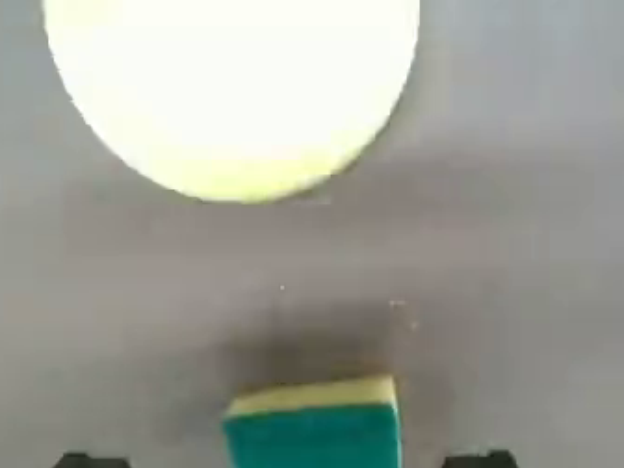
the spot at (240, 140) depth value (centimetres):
25.5
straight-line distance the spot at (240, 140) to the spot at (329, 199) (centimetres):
4.2
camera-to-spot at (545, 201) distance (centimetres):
26.6
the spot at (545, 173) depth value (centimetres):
26.4
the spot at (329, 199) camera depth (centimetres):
27.4
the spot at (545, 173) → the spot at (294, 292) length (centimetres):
10.5
